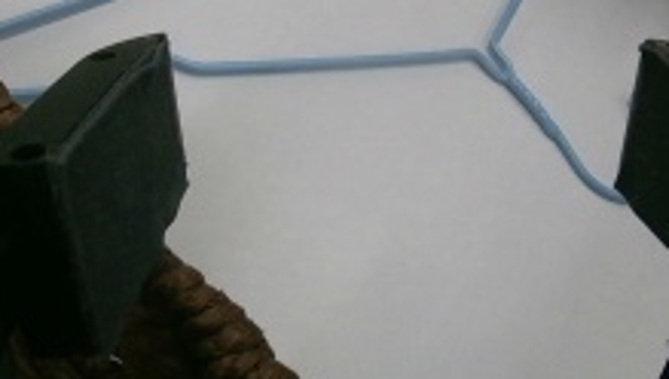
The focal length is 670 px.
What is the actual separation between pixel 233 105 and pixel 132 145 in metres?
0.17

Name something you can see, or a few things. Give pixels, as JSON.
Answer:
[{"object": "hanger", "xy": [331, 62]}]

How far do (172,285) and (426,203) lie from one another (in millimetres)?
170

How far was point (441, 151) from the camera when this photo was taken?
277 millimetres

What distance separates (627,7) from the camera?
34.9 cm

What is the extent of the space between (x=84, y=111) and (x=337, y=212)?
0.570 ft

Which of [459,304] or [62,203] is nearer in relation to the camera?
[62,203]

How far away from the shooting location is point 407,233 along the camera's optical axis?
0.26 meters

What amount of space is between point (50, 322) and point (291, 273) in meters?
0.16

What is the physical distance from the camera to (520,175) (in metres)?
0.28

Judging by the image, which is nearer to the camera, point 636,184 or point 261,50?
point 636,184

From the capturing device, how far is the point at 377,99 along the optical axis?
0.28 meters

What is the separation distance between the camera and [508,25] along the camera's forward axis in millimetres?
320

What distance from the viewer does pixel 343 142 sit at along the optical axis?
267mm

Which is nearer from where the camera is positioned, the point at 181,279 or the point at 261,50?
the point at 181,279

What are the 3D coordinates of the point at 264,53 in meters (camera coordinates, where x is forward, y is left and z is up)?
(0.277, 0.029, 0.057)

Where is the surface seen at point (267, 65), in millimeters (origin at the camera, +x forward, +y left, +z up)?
(274, 28, 52)

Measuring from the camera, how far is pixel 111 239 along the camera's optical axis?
0.09 m
